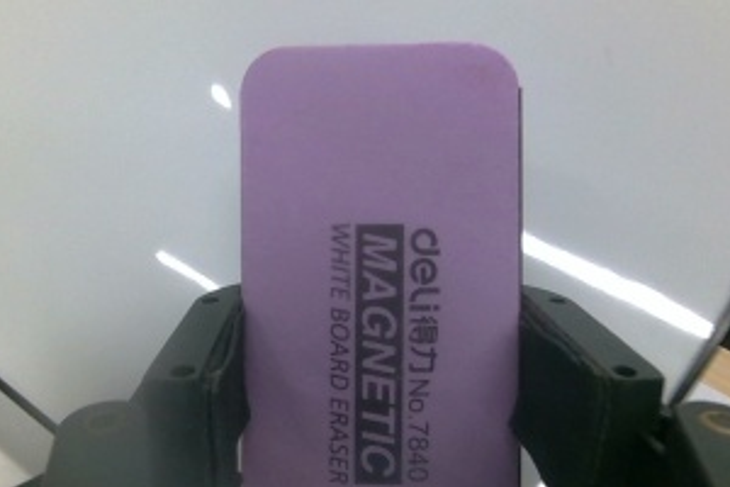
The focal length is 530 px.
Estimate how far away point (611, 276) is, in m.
0.135
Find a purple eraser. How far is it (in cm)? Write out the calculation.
Position in the image: (383, 125)
Edge pixels: (246, 314), (517, 314)
Size in pixels = 517 - 246 = 271 px
True size: about 4.3 cm
Distance from the camera = focal length * true size / size in pixels = 530 * 4.3 / 271 = 8.4 cm
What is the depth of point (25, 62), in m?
0.179
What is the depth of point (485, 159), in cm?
8.1
